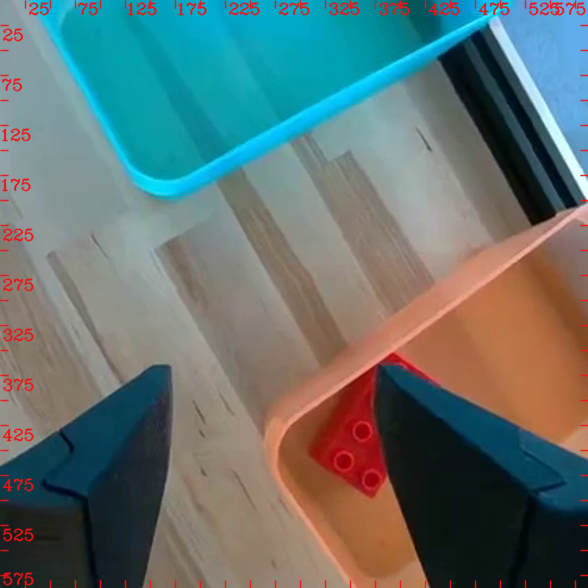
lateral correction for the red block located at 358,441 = right
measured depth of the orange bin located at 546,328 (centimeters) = 28.5
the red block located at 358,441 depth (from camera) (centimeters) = 24.4
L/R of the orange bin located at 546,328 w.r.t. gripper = right
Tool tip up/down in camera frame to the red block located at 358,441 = down
